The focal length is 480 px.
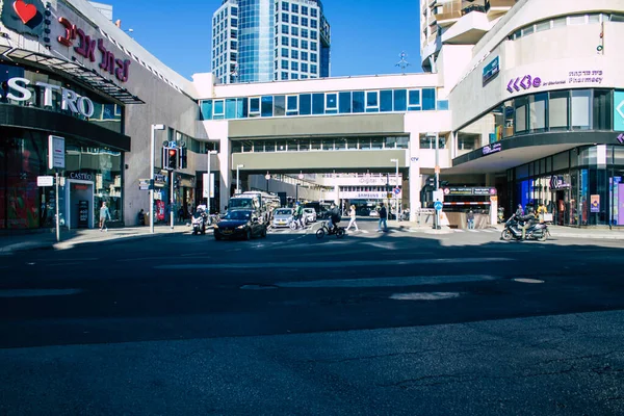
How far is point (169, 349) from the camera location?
5.28 metres

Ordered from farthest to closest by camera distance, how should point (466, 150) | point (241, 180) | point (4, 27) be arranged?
point (241, 180) > point (466, 150) > point (4, 27)

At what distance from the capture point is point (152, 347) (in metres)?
5.36

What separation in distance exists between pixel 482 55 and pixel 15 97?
36.0 meters

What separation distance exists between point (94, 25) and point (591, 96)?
103ft

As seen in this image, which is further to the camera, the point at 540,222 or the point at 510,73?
the point at 510,73

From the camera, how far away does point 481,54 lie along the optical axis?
43.8m

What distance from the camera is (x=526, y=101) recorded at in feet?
107

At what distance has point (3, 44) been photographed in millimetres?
22625

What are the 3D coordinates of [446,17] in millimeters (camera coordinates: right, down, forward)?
(17450, -24727, 62531)

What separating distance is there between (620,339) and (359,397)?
3636 mm

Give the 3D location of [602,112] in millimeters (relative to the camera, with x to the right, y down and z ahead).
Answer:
(18615, -6094, 30906)

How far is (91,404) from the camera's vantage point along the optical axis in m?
3.89

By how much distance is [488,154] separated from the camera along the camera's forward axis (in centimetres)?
3659

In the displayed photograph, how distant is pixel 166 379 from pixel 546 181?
37879mm

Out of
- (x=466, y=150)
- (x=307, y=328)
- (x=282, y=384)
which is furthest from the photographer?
(x=466, y=150)

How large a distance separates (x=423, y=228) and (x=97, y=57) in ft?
79.5

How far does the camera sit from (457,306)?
7.57 metres

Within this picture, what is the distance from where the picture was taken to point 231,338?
574 centimetres

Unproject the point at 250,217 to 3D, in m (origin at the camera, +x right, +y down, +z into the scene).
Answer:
(-3.09, 0.49, 24.08)

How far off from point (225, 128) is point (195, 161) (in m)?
4.73

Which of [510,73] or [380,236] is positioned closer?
[380,236]

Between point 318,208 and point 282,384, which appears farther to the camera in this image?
point 318,208
